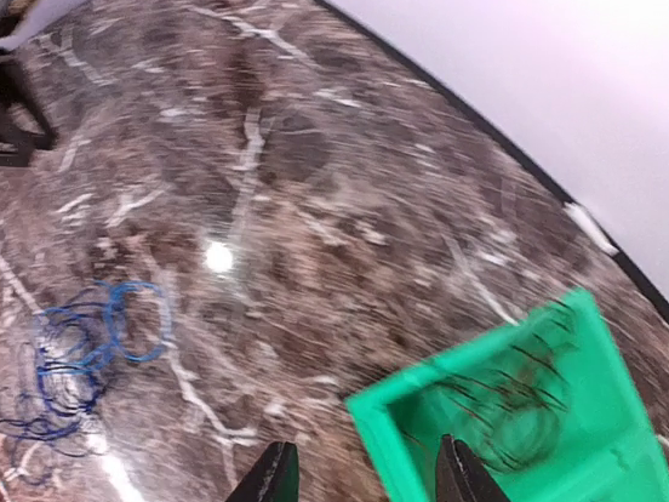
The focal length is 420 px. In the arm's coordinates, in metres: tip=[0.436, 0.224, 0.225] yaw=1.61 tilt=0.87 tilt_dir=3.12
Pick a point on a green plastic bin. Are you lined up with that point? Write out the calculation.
Green plastic bin: pixel (601, 473)
Spot straight below the gripper: (349, 438)
Gap right in the picture ≈ 0.161 m
Gap up in the picture ≈ -0.036 m
Picture right, in the arm's axes = (cos(yaw), sin(yaw)) = (cos(1.61), sin(1.61)) = (-0.039, 0.999)
Picture up, in the arm's axes = (-sin(yaw), cos(yaw)) = (-0.999, -0.039)
Move = gap right * picture right + gap up * picture up = 0.161 * (-0.039, 0.999) + (-0.036) * (-0.999, -0.039) = (0.030, 0.162) m
Goal = tip + move = (0.436, 0.224) + (0.030, 0.162) = (0.466, 0.386) m
Distance to move = sqrt(0.030^2 + 0.162^2) = 0.165 m
Lined up (within 0.02 m)? 0.165 >= 0.02, so no
